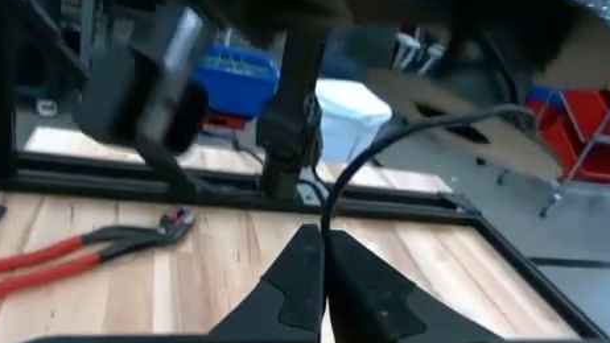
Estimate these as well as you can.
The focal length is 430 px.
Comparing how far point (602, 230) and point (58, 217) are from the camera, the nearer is point (58, 217).
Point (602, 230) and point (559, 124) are 0.77 metres apart.
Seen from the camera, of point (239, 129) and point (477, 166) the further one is point (477, 166).
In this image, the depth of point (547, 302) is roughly 0.62 metres.
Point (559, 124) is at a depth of 3.02 metres.
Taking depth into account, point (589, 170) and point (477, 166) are 0.72 metres apart.
